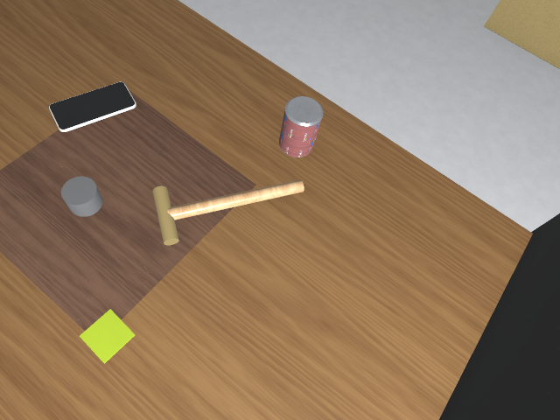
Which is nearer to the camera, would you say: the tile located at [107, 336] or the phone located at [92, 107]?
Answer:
The tile is nearer.
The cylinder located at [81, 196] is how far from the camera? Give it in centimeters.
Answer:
Looks like 74 centimetres.
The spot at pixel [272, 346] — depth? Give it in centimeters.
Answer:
It's 71 centimetres away.
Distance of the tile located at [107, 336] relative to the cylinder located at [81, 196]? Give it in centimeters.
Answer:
My estimate is 24 centimetres.
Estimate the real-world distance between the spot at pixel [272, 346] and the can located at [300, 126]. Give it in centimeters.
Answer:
Close to 40 centimetres.
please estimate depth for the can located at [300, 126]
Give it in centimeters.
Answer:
Approximately 80 centimetres.
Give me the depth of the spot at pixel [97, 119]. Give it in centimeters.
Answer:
It's roughly 87 centimetres from the lens.
